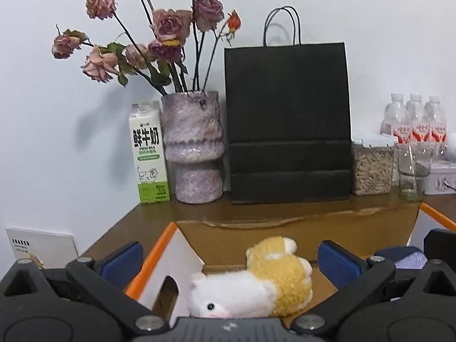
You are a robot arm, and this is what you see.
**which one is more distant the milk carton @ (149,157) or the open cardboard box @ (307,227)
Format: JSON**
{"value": "milk carton"}

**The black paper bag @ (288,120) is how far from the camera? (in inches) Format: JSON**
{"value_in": 20.9}

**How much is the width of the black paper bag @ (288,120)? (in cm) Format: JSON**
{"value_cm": 25.2}

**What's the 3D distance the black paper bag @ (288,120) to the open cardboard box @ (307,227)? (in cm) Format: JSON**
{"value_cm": 27.5}

